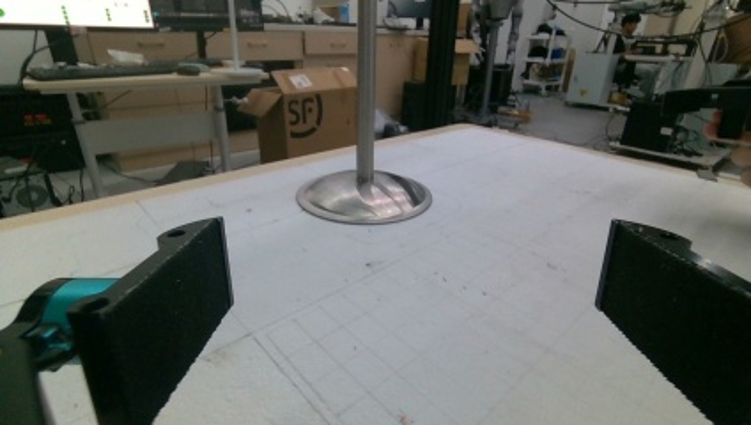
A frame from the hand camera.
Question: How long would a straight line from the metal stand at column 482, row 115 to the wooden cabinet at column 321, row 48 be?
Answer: Roughly 172.0 cm.

